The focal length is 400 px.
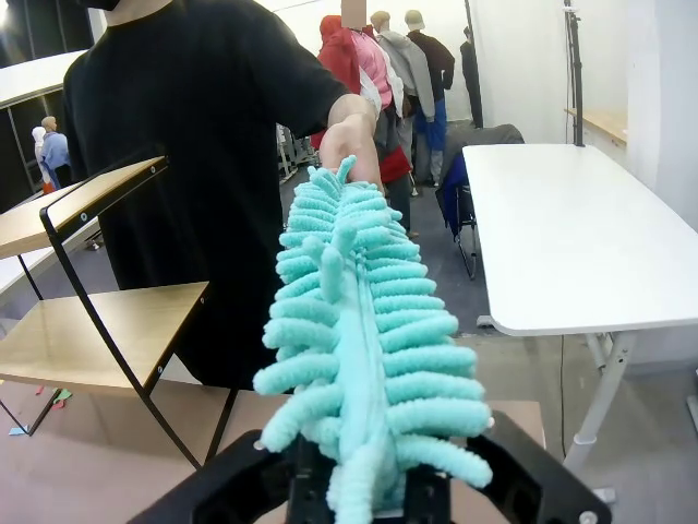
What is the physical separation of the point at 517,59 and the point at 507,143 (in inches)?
53.54

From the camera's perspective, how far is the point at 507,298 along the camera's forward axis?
63.0 cm

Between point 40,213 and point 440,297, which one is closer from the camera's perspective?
point 40,213

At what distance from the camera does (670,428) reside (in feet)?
3.44

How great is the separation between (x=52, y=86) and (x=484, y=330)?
24.528ft

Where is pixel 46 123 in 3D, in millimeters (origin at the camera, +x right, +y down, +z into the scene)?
(-3491, -1702, 3336)

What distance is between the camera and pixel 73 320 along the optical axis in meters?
0.48

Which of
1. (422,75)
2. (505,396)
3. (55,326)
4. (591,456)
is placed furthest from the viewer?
(422,75)

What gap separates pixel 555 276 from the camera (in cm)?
65.4

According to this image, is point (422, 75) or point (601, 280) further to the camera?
point (422, 75)

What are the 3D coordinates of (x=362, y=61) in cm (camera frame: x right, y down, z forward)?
(7.8, -122.7, 207.9)

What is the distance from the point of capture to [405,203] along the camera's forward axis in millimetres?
2468

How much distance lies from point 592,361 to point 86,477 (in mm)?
1733

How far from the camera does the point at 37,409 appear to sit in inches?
21.54

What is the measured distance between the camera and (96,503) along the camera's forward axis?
0.38 meters

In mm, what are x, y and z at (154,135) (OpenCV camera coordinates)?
(-285, -198, 503)

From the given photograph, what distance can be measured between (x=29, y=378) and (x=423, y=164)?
3312 millimetres

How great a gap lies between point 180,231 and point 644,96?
1506mm

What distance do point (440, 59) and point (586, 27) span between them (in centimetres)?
133.6

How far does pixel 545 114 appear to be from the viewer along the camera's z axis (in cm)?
289.5

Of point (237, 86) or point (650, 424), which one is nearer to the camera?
point (237, 86)

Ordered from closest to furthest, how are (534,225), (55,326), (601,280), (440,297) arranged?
(55,326)
(601,280)
(534,225)
(440,297)

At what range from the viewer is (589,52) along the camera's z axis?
2479mm
